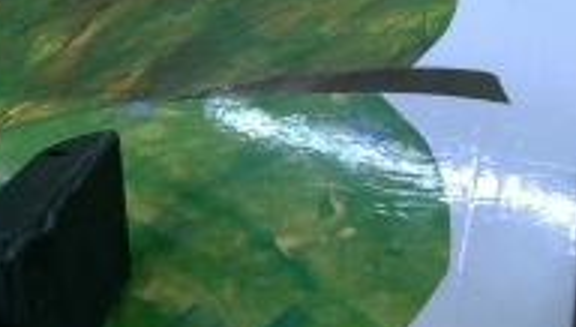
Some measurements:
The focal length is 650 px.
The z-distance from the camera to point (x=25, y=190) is 7.7 centimeters.
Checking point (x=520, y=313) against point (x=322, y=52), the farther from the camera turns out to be point (x=322, y=52).
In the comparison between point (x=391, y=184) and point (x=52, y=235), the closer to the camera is point (x=52, y=235).
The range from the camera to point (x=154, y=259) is 9.9 centimeters.
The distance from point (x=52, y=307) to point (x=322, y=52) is 6.3 centimeters.
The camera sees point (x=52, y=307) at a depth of 7.2 centimeters.
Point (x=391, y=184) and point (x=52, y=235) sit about 4.9 centimeters from each other.
